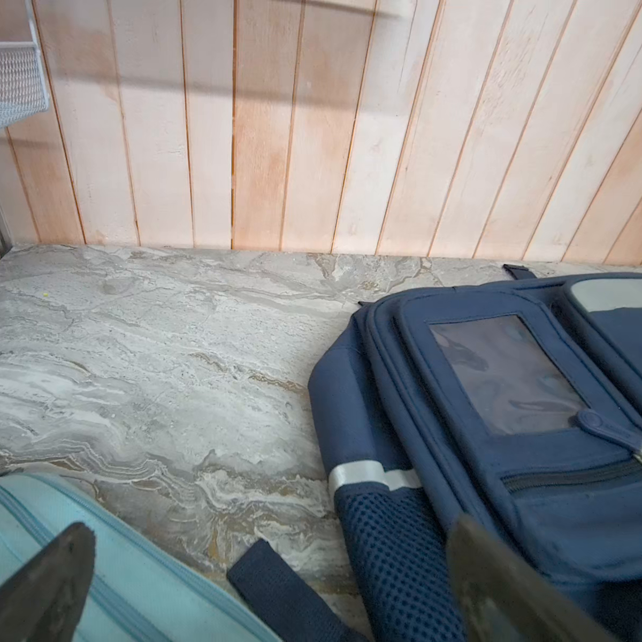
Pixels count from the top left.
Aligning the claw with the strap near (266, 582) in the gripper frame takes 0mm right and 95mm down.
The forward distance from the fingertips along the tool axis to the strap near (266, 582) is 45mm.
